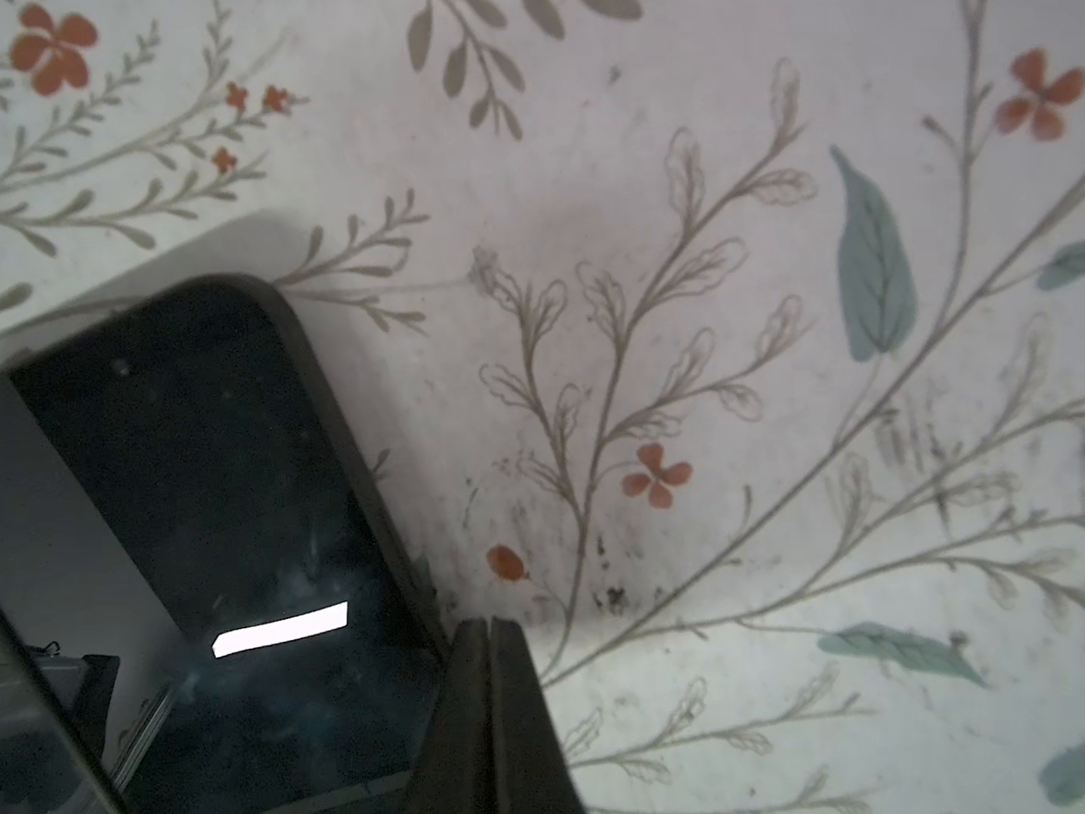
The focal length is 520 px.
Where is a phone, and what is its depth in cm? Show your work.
Pixel: (150, 480)
Endpoints: (89, 653), (383, 506)
Apparent size = sqrt((383 - 89)**2 + (653 - 506)**2) = 329 px
Real size ~ 6.0 cm
Depth = focal length * real size / apparent size = 520 * 6.0 / 329 = 9.5 cm
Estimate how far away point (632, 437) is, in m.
0.097
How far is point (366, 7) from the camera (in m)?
0.086
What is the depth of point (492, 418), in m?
0.097
